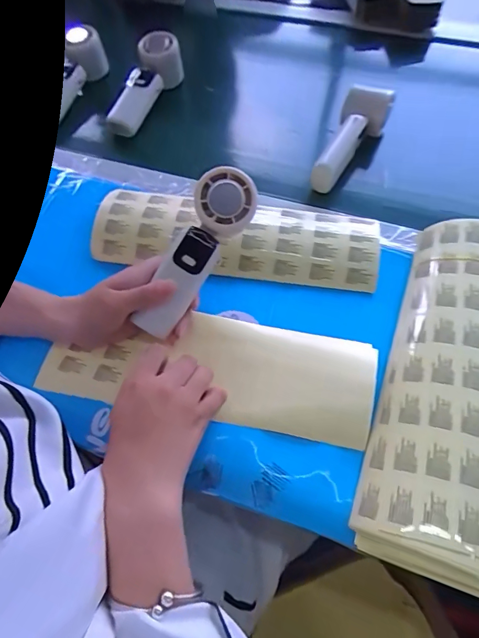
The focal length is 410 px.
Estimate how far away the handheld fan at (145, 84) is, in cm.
58.3
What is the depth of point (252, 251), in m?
0.430
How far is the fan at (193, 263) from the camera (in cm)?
37.9
